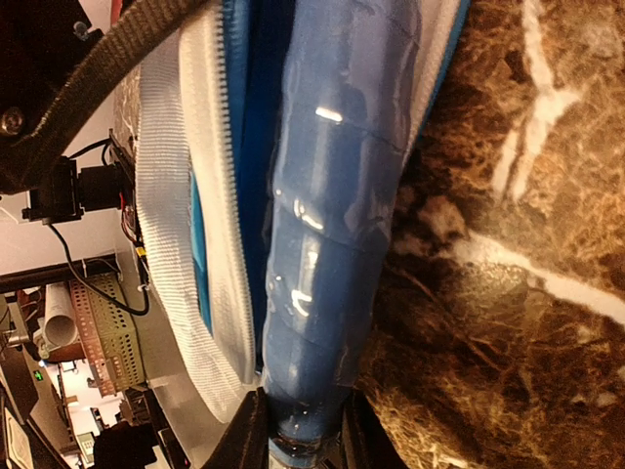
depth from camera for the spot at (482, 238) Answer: Around 7.6 cm.
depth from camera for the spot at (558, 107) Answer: Around 5.5 cm.
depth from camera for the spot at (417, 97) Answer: Around 6.9 cm.
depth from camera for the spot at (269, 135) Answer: Around 8.0 cm.
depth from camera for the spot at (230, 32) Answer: Around 6.1 cm.
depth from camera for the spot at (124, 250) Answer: Around 53.5 cm.
